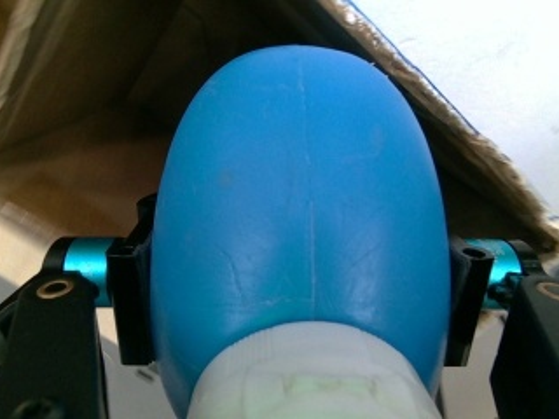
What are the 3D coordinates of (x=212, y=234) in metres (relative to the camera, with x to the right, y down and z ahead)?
(-0.012, 0.005, 0.068)

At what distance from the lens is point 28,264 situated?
0.11 m

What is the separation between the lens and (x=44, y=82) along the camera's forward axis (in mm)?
104

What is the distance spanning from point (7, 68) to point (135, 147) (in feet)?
0.34

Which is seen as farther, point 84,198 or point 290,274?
point 84,198

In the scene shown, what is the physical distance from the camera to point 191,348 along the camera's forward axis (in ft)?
0.22

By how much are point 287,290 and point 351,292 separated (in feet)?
0.04

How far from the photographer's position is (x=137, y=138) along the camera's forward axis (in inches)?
7.81

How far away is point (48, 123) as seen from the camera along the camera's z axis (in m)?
0.13

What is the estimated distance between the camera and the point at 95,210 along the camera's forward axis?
0.13 meters

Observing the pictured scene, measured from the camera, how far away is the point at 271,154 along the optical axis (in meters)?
0.07

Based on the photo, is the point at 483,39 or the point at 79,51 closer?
the point at 79,51

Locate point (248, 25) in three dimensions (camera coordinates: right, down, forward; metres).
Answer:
(-0.019, -0.112, 0.228)

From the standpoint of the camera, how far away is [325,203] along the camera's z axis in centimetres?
7.0

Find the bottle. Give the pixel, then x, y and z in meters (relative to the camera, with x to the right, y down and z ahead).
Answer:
(297, 217), at (0.003, 0.001, 0.069)

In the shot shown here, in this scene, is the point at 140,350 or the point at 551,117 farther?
the point at 551,117

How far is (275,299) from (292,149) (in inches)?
1.10
